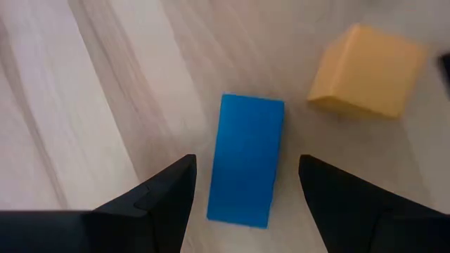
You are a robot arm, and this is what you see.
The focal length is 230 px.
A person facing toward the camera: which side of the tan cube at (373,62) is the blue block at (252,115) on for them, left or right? Right
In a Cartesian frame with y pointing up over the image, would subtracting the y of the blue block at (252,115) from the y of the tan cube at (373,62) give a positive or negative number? Positive
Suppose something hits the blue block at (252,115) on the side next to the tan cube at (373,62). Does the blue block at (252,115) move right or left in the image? Left
